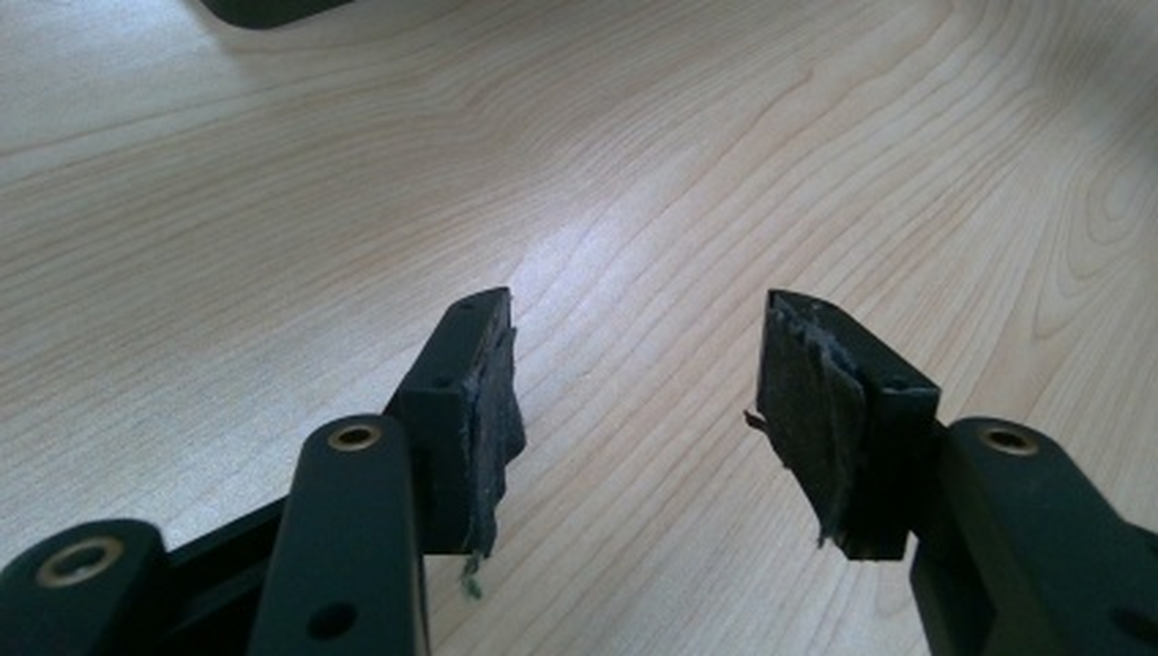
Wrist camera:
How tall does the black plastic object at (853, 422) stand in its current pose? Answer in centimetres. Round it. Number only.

7

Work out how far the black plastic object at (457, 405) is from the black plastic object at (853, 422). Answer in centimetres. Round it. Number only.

6

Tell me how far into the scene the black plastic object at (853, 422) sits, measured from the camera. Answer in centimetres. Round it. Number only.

9

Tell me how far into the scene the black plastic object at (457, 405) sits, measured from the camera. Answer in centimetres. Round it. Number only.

9

